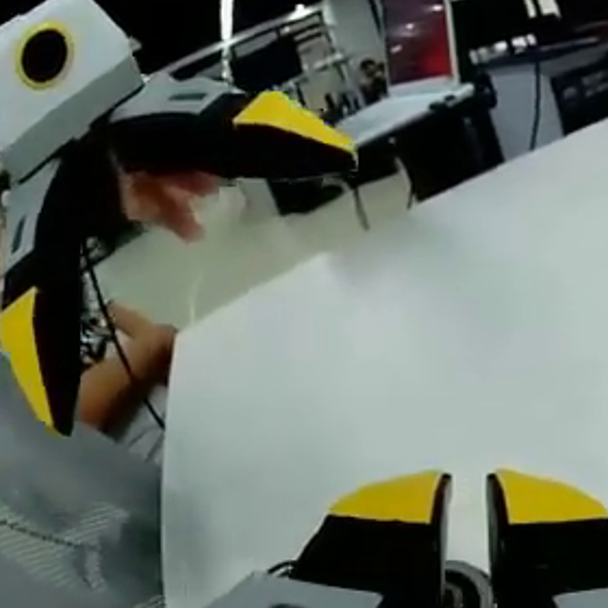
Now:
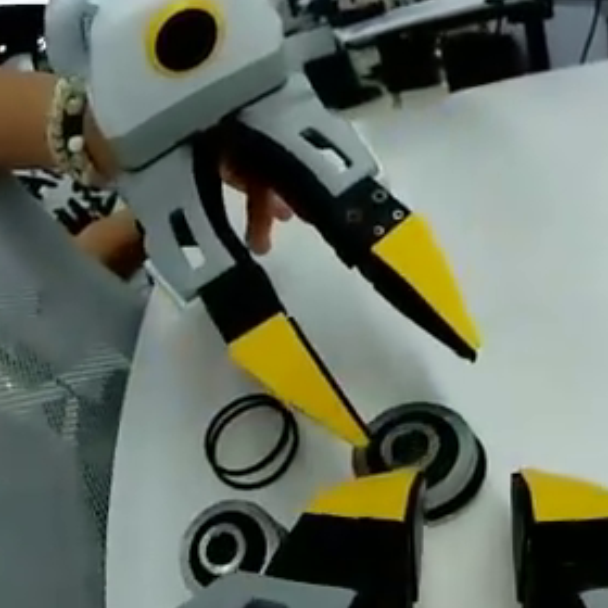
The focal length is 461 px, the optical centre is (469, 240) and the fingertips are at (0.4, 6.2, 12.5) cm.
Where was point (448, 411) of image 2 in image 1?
[469, 568]
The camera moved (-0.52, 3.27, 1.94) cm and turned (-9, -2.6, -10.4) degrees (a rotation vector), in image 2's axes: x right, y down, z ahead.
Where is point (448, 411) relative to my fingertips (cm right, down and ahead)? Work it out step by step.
Match in image 1: (469, 568)
Lens distortion: too large to triangulate
Depth by eye ≈ 14.8 cm
Right of the camera ≈ -0.7 cm
Down from the camera ≈ 5.8 cm
Offset = (right, down, depth) − fingertips = (-0.7, 5.8, 14.8) − (0.4, 6.2, 12.5) = (-1.1, -0.4, 2.3) cm
Between the fingers? no
